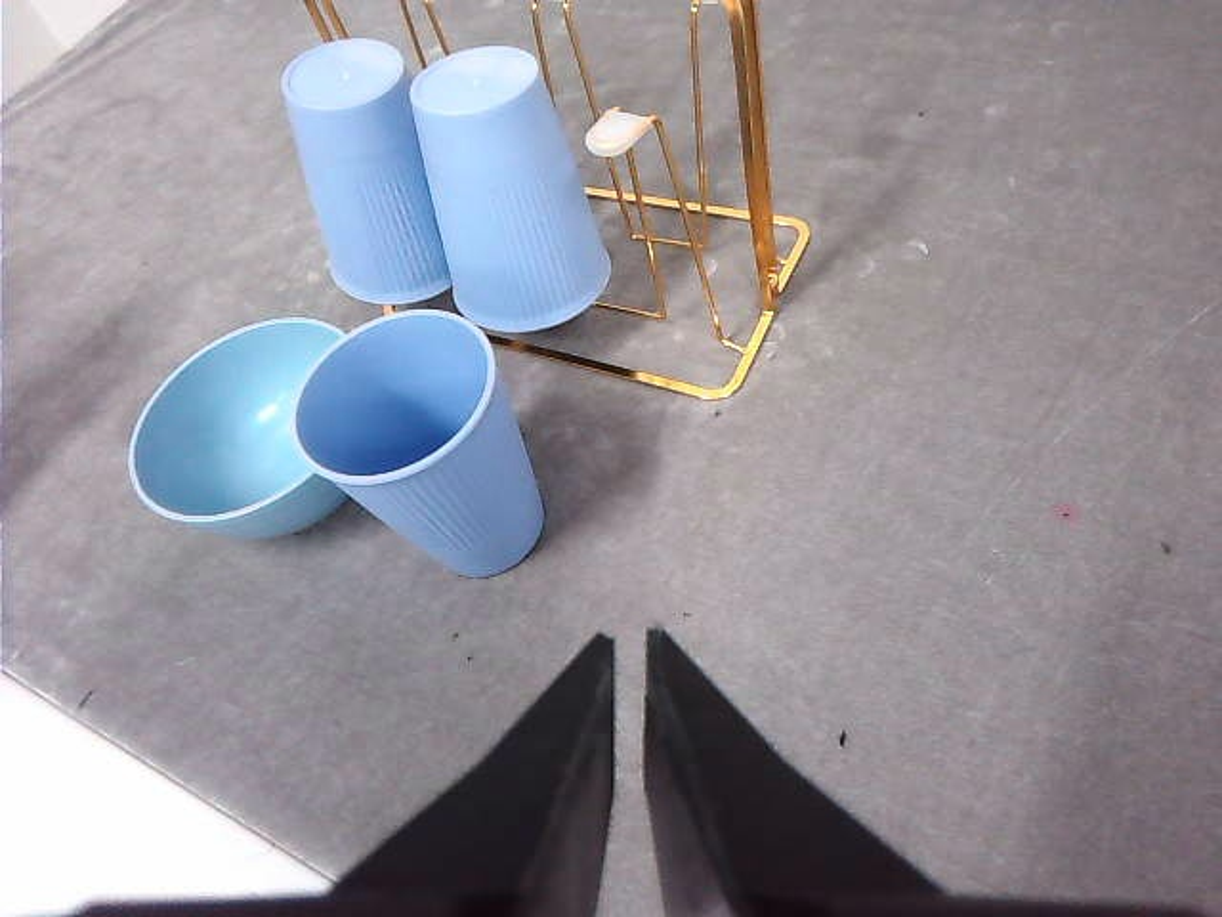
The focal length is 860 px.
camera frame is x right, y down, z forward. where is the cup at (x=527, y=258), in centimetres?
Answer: (-4.6, -9.1, 39.8)
